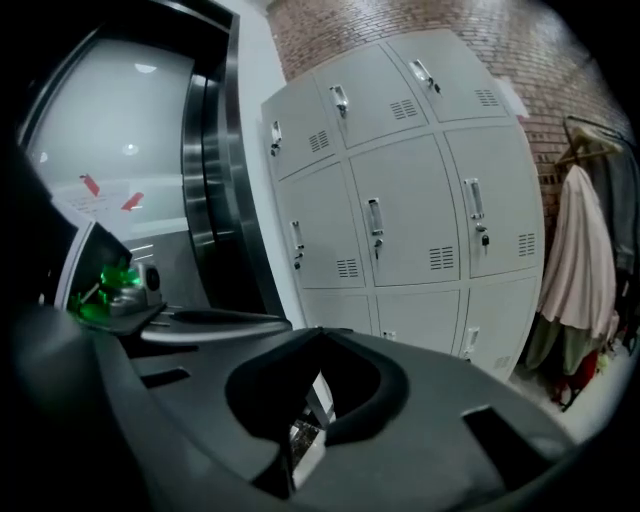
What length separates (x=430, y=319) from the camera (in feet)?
1.32

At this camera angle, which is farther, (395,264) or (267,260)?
(267,260)

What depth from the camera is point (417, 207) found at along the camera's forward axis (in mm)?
370

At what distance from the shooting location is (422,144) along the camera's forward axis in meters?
0.32

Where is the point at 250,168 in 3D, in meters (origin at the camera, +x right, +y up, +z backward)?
(-0.291, 0.354, -0.540)

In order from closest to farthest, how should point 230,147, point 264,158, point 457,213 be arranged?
point 457,213 → point 230,147 → point 264,158

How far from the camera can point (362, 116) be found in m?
0.37

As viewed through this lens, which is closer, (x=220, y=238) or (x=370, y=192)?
(x=370, y=192)

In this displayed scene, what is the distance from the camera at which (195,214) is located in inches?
19.12

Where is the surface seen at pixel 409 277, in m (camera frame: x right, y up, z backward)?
(0.268, -0.070, -0.417)

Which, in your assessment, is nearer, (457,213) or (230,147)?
(457,213)

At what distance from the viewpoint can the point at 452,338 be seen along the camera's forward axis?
36.9 centimetres

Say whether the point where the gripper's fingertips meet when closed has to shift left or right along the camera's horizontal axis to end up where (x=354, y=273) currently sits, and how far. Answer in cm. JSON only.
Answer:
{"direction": "right", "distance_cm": 12.0}

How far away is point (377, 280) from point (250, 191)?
576 millimetres

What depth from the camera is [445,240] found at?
34.9 cm

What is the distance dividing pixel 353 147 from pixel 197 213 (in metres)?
0.62

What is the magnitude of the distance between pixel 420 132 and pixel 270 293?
2.438 ft

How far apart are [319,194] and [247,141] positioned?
421 millimetres

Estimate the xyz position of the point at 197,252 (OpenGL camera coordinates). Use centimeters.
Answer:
(-48.4, 0.7, -49.5)

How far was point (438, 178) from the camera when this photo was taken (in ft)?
1.06

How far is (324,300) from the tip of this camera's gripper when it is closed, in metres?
0.50

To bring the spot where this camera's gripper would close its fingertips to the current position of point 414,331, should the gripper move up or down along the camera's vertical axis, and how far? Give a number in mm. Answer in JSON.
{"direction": "down", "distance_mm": 209}

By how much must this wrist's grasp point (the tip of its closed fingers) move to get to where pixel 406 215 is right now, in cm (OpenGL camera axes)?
(25.0, 16.3, -28.3)

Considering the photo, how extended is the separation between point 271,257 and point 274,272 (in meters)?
0.06

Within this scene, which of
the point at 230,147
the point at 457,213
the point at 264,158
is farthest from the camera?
the point at 264,158

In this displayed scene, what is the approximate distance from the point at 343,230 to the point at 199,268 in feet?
1.86

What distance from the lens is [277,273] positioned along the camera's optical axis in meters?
0.61
